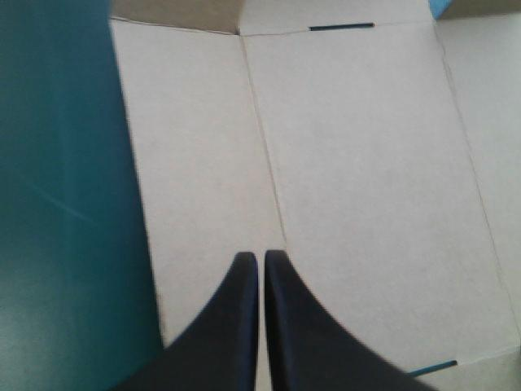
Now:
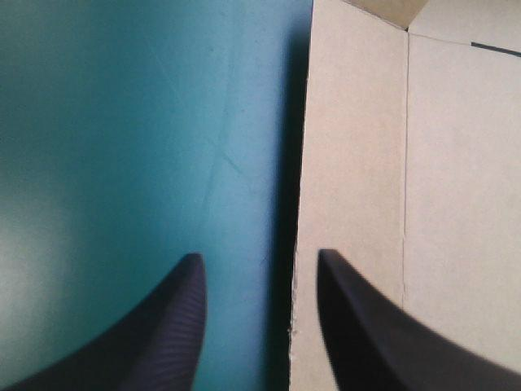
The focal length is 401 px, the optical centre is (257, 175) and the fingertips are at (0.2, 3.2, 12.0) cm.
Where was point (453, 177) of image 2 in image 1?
[323, 169]
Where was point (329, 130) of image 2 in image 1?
[168, 163]
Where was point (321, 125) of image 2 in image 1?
[158, 159]
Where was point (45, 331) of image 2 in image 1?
out of view
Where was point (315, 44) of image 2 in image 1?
[129, 80]
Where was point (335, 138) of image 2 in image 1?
[178, 169]
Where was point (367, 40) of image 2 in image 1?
[192, 57]
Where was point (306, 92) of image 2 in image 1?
[131, 131]
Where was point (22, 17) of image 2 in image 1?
out of view
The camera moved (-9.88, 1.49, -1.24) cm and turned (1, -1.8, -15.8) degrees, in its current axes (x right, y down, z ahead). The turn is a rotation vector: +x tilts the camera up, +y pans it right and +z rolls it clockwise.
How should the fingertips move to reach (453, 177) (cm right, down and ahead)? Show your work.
Match in image 1: (323, 169)
Lens distortion: small
Without the rotation = (323, 169) rotated by (-1, 1.8, 15.8) degrees = (334, 196)
Parallax in x = 334 - 453 = -119 px
Pixels from centre = 334 - 257 = 77 px
Depth = (focal length * move right - pixels from centre * move ahead) / parallax = (401 * (-9.88) - 77 * (-1.24)) / (-119) = (-3961.88 - (-95.48)) / (-119) = -3866.4 / (-119) = 32.5 cm
Right of the camera ≈ 15.7 cm
Down from the camera ≈ 0.1 cm
Offset = (right, down, depth) - fingertips = (15.7, 0.1, 32.5) - (0.2, 3.2, 12.0) = (15.5, -3.1, 20.5) cm
Would the fingertips close on that exact spot? no
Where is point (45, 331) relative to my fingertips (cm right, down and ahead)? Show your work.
Match in image 1: out of view, so can't triangulate
Depth by eye ≈ 24.8 cm
Right of the camera ≈ -12.9 cm
Down from the camera ≈ 9.5 cm
Offset = (right, down, depth) - fingertips = (-12.9, 9.5, 24.8) - (0.2, 3.2, 12.0) = (-13.1, 6.3, 12.8) cm
Would the fingertips close on that exact spot? no
